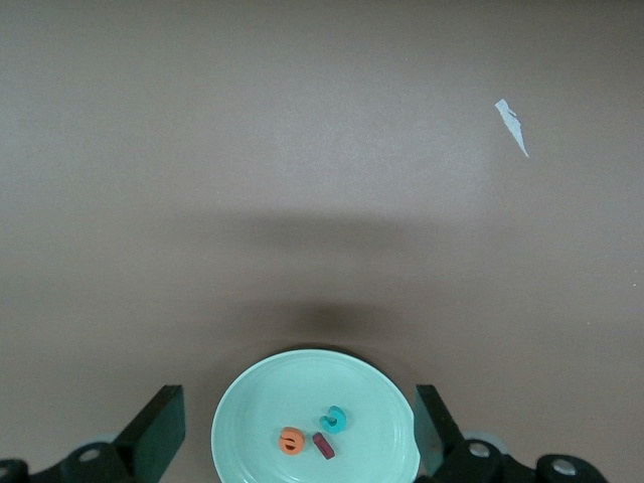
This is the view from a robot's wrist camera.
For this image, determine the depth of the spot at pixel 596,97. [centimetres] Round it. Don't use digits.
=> thirty-three centimetres
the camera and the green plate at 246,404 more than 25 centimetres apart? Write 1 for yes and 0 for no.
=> 1
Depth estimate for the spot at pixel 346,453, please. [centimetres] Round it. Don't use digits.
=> thirty-eight centimetres
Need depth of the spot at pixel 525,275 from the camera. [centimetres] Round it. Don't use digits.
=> thirty-five centimetres
